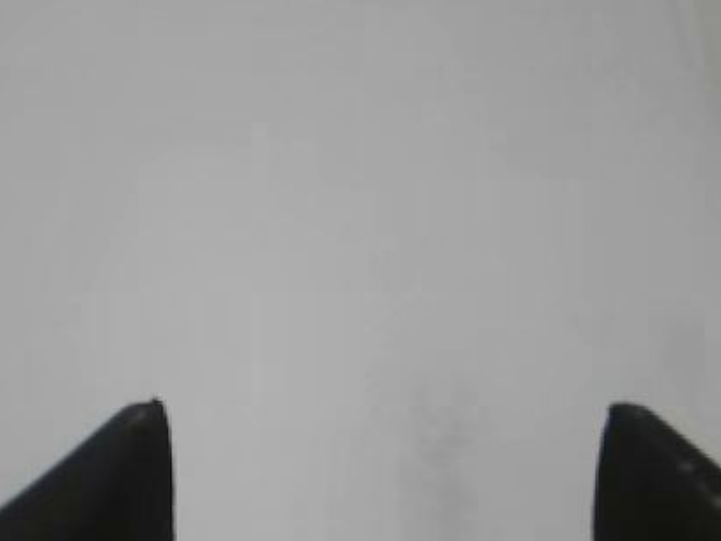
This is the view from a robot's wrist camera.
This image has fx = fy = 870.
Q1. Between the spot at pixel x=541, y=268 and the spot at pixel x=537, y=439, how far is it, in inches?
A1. 2.8 inches

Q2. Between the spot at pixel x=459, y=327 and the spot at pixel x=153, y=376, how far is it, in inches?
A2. 4.8 inches

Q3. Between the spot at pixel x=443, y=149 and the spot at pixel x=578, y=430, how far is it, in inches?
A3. 5.2 inches

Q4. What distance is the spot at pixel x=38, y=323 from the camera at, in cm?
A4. About 34.3 centimeters from the camera.

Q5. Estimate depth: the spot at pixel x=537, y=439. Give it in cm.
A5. Somewhere near 33.1 centimeters.

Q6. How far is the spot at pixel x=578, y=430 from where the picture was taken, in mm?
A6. 333 millimeters from the camera.

